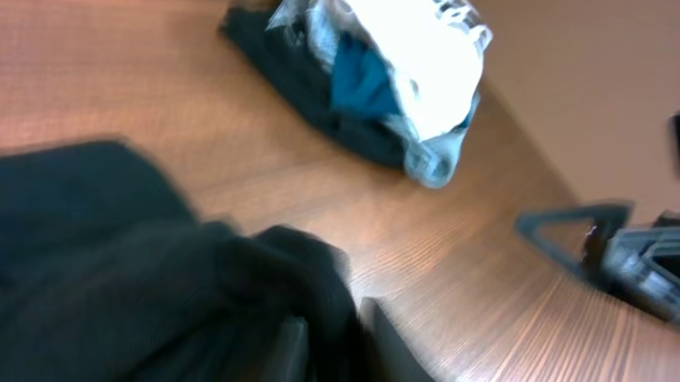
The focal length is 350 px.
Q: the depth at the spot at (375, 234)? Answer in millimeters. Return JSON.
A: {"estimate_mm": 350}
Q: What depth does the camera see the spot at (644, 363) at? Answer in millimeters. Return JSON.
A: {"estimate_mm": 486}
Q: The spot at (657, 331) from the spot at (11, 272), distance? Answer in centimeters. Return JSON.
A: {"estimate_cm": 80}
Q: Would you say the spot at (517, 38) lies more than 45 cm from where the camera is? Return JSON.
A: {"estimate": true}
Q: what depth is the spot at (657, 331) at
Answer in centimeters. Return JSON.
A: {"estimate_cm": 55}
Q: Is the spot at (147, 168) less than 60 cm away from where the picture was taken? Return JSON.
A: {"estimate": true}
